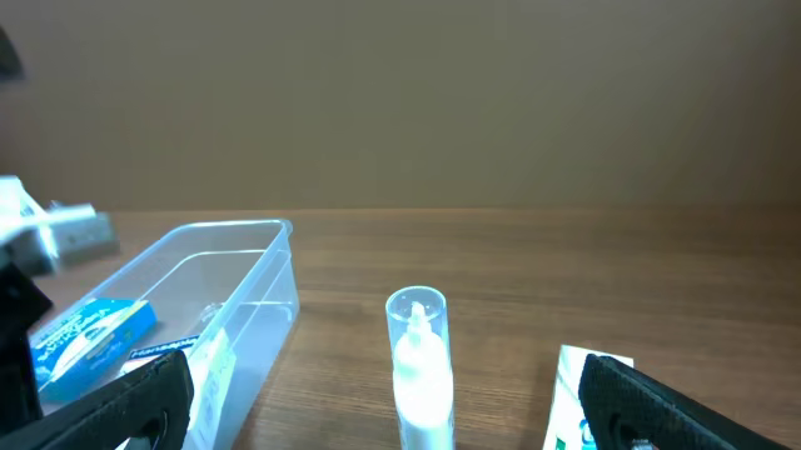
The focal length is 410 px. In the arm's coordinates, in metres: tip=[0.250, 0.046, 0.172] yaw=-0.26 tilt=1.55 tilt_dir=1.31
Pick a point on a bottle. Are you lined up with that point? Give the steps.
Bottle: pixel (416, 304)
Spot straight below the gripper: below the picture
Offset right in the picture ≈ 0.004 m
Offset up in the picture ≈ 0.079 m
Picture right, in the arm's axes = (cos(yaw), sin(yaw)) = (cos(-0.26), sin(-0.26)) = (0.966, -0.257)
Picture up, in the arm's axes = (-sin(yaw), cos(yaw)) = (0.257, 0.966)
Move = offset right × picture right + offset up × picture up = 0.004 × (0.966, -0.257) + 0.079 × (0.257, 0.966) = (0.024, 0.075) m
New position = tip + move = (0.250, 0.046) + (0.024, 0.075) = (0.274, 0.121) m
Length of the move = √(0.024² + 0.075²) = 0.079 m
Lined up (within 0.02 m)? 0.079 ≥ 0.02, so no
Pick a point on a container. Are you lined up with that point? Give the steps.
Container: pixel (213, 276)
Spot straight below the gripper: below the picture
Offset right in the picture ≈ -0.213 m
Offset up in the picture ≈ 0.294 m
Picture right, in the arm's axes = (cos(yaw), sin(yaw)) = (cos(-0.26), sin(-0.26)) = (0.966, -0.257)
Picture up, in the arm's axes = (-sin(yaw), cos(yaw)) = (0.257, 0.966)
Move = offset right × picture right + offset up × picture up = -0.213 × (0.966, -0.257) + 0.294 × (0.257, 0.966) = (-0.130, 0.339) m
New position = tip + move = (0.250, 0.046) + (-0.130, 0.339) = (0.120, 0.385) m
Length of the move = √((-0.130)² + 0.339²) = 0.363 m
Lined up (within 0.02 m)? 0.363 ≥ 0.02, so no
